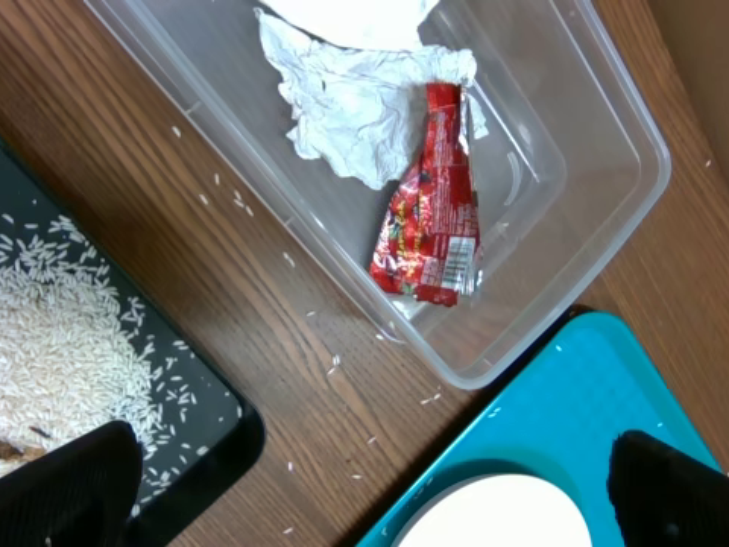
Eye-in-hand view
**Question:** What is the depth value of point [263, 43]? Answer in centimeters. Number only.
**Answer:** 28.0

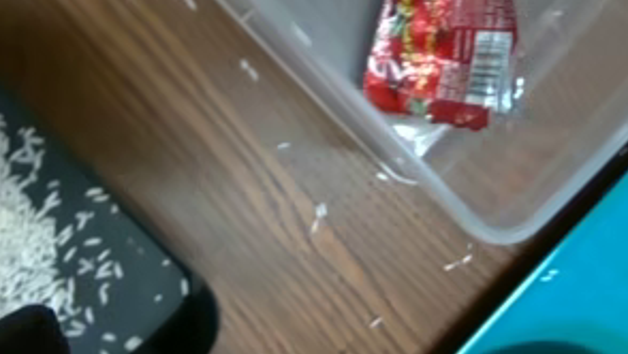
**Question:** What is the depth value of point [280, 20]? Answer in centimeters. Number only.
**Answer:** 22.1

